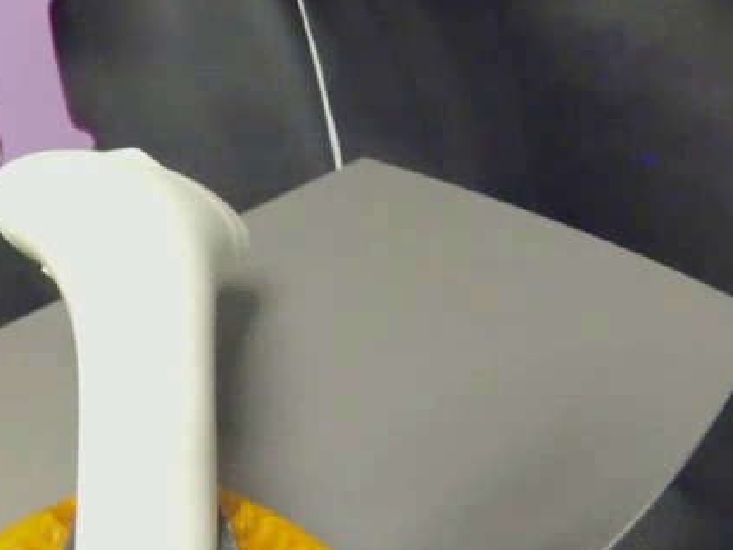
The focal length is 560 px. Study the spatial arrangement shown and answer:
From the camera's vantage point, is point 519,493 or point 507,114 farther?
point 507,114

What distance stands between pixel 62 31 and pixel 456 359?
1.780 feet

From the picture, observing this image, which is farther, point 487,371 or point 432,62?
point 432,62

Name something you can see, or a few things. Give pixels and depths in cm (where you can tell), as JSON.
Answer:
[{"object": "white garment steamer", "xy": [140, 392]}, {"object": "black cloth wall", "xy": [588, 31], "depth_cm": 37.7}, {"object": "grey tabletop", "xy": [504, 392], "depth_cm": 21.9}]

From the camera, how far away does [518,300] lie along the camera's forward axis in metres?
0.27

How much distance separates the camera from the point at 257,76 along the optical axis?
0.60 m

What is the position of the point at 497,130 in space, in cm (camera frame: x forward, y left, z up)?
(50.6, -13.4, 15.2)

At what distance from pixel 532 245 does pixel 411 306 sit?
0.09m

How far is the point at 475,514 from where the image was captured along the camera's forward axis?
6.67 inches

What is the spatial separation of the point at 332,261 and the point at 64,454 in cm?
19.1

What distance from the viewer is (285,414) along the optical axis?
0.22 meters

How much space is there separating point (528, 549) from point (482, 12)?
454mm

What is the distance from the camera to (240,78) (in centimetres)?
59.3

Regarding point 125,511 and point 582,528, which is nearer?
point 125,511

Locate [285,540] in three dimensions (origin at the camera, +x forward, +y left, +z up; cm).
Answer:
(11.7, 1.4, -7.1)

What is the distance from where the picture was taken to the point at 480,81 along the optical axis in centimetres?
48.6

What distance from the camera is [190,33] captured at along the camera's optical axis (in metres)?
0.54

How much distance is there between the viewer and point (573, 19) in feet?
1.25
